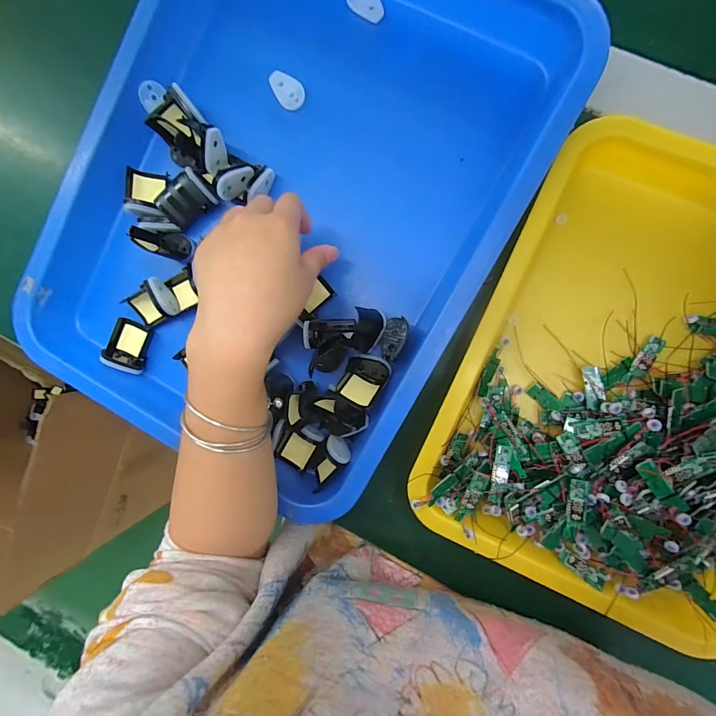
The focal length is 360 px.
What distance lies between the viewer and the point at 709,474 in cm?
24.8

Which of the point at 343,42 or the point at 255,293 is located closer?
the point at 255,293

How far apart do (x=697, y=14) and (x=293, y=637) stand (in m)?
0.525

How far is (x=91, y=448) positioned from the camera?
2.091 ft

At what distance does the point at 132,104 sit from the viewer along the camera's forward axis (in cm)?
30.1

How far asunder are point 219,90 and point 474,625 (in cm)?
45.3

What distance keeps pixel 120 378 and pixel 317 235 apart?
219 millimetres

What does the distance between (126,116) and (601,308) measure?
0.418 metres

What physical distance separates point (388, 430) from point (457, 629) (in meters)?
0.129

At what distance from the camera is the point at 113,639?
0.661ft

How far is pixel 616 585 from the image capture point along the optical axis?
27.2cm

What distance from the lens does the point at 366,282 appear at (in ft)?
1.026

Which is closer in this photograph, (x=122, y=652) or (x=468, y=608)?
(x=122, y=652)

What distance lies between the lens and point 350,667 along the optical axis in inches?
7.71

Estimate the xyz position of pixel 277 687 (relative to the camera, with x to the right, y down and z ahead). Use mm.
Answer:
(-40, 163, 178)

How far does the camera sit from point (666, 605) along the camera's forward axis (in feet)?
0.892

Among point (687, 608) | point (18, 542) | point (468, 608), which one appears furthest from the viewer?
point (18, 542)

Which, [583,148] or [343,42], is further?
[343,42]

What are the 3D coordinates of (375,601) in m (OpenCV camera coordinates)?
(0.011, 0.161, 0.239)

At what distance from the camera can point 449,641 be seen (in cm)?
21.4

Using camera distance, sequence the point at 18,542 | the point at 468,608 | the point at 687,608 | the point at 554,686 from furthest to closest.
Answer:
the point at 18,542, the point at 687,608, the point at 468,608, the point at 554,686

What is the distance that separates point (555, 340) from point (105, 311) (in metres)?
0.416

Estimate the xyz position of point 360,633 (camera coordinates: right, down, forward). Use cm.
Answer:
(0.2, 16.3, 21.3)
